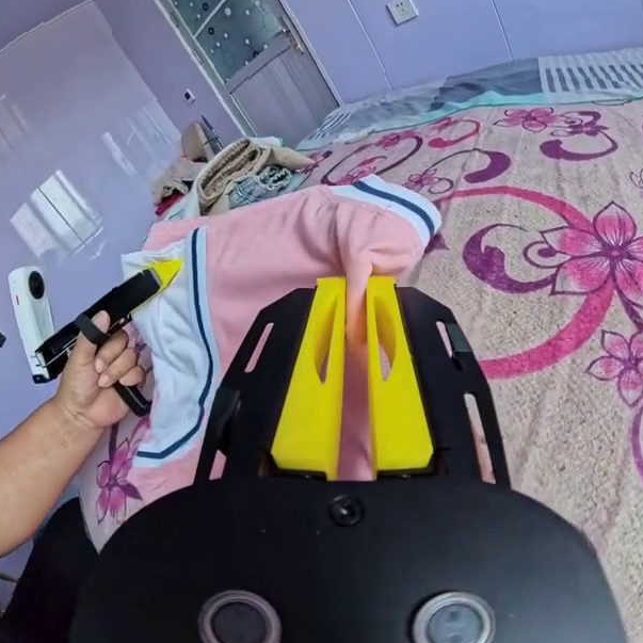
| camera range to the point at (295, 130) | 1.70 m. |
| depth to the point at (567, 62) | 0.52 m. |
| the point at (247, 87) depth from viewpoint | 1.59 m. |
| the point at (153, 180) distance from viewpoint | 2.37 m. |
